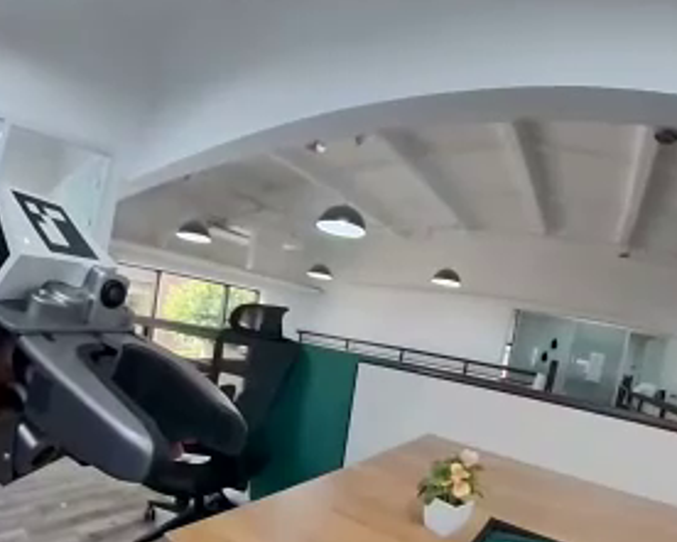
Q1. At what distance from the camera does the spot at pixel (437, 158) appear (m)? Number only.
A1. 5.02

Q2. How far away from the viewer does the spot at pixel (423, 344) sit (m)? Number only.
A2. 6.74

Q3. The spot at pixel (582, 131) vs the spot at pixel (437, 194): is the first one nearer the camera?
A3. Yes.

